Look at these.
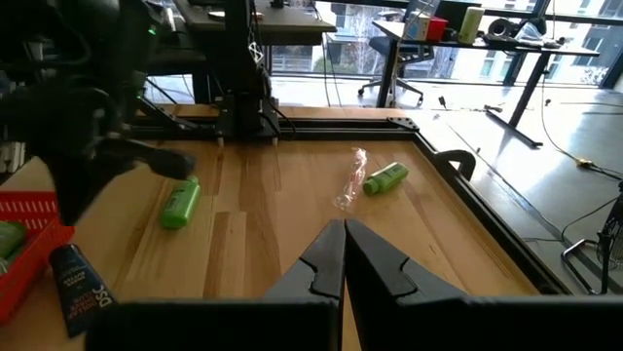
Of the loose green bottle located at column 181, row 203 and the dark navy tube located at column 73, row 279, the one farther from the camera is the loose green bottle.
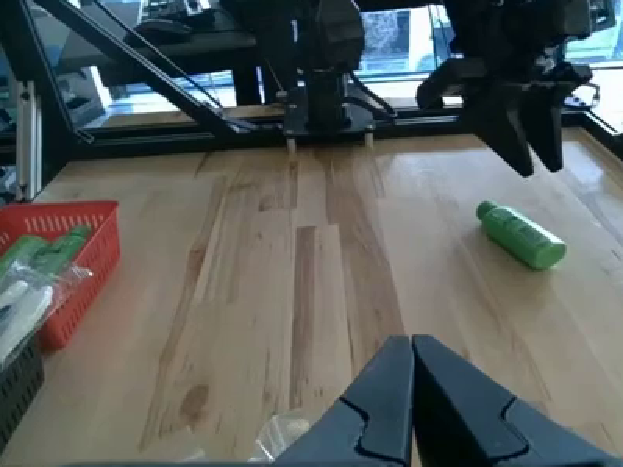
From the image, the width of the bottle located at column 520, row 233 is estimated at 0.04 metres.
